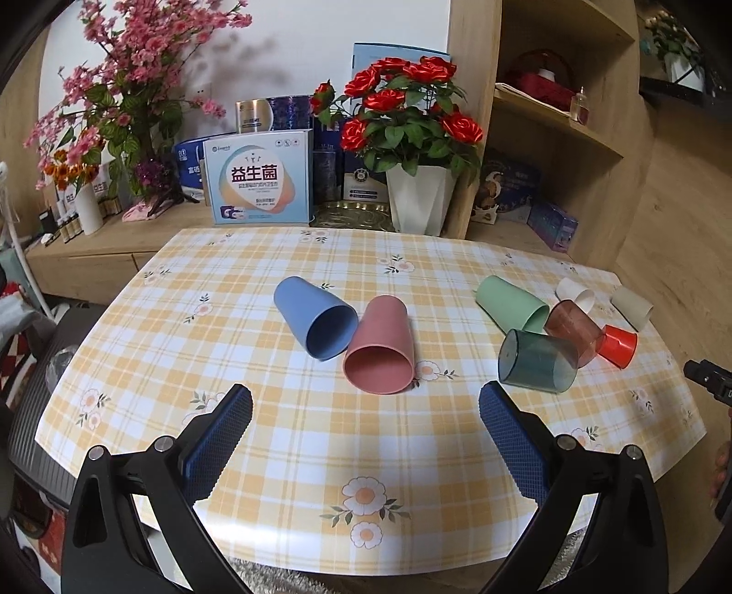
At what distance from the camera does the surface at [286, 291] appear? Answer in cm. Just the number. 33.6
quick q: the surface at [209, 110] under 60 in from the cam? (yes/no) yes
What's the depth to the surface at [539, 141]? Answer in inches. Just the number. 27.3
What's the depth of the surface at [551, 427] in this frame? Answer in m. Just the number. 0.256
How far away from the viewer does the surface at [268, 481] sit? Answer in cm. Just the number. 20.7
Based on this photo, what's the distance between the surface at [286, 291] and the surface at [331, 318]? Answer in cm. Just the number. 6.6
